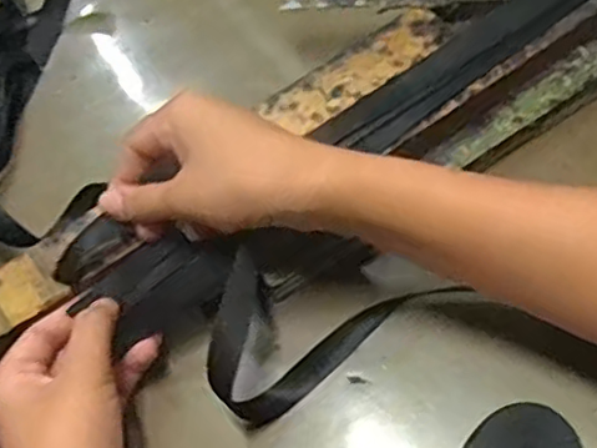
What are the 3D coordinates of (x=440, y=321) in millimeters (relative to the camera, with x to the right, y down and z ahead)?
(78, 53, 396)

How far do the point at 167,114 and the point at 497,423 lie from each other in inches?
8.57

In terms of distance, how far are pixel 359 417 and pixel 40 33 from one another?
1.186 feet

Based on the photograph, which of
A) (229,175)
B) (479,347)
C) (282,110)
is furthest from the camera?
(282,110)

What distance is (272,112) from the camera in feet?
1.429

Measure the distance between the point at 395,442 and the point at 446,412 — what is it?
0.100 ft

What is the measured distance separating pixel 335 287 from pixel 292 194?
0.090 meters

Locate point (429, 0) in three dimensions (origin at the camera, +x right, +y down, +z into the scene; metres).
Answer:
(0.081, -0.136, 0.459)

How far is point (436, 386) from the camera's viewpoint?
37.8 centimetres

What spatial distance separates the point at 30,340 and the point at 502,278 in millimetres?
232

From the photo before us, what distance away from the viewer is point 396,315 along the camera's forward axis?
1.320 feet

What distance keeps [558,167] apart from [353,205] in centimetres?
16.1

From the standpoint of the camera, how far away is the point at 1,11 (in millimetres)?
571

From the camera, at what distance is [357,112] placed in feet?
1.398

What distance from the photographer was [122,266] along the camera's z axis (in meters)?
0.405

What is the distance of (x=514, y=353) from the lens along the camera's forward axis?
377 millimetres

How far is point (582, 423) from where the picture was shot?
1.147 ft

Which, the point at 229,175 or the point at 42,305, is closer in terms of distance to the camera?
the point at 229,175

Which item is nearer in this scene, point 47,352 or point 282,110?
point 47,352

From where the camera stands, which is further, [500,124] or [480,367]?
[500,124]

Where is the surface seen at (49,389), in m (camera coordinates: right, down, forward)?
(-0.108, 0.074, 0.343)

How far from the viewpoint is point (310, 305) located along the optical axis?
41.0 cm

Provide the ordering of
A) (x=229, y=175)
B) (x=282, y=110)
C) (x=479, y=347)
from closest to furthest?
(x=229, y=175)
(x=479, y=347)
(x=282, y=110)
